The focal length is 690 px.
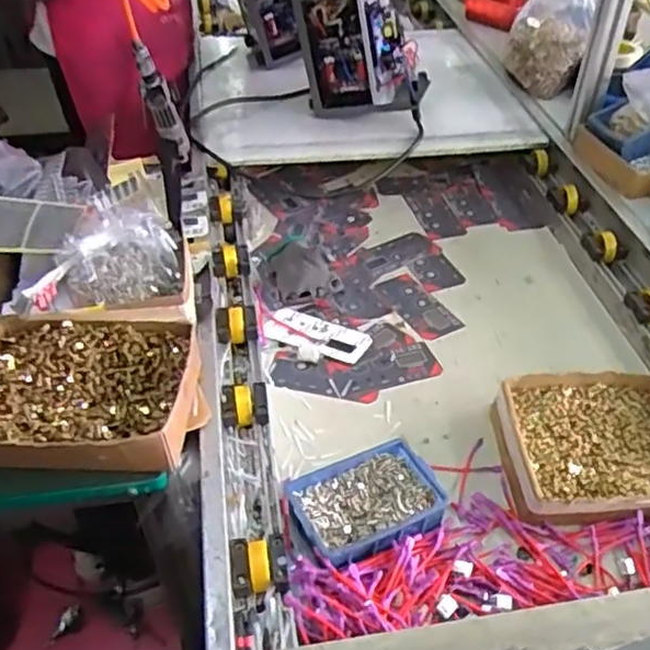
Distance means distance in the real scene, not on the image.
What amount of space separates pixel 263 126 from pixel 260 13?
28.6 cm

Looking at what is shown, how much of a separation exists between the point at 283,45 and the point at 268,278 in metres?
0.68

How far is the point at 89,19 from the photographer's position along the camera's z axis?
133.4 cm

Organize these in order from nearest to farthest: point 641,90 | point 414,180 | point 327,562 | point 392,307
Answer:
point 327,562
point 392,307
point 641,90
point 414,180

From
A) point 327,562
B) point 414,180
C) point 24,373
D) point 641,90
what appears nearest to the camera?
point 327,562

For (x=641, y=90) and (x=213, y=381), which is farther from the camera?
(x=641, y=90)

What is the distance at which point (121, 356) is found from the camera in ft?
2.43

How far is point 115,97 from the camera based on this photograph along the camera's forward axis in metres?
1.40

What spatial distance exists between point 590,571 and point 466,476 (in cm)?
16.7

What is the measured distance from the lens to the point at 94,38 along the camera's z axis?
1.33 m

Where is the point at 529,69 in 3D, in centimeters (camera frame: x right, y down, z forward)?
(39.3, -48.3, 135.2)

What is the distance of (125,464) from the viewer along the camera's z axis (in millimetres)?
654

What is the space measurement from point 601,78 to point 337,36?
447mm

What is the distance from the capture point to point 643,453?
753mm

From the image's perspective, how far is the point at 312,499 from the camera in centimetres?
69.0

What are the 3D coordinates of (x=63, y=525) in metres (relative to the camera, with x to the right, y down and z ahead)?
(-0.339, 0.261, 0.878)

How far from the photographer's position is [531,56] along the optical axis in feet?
4.41

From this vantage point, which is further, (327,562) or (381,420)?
(381,420)

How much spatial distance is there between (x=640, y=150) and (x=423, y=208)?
357 mm

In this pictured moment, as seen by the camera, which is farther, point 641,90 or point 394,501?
point 641,90

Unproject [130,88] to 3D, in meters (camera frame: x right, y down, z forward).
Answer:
(-0.358, -0.433, 1.331)

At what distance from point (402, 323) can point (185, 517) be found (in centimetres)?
43.9

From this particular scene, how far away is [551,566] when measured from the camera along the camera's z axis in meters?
0.67
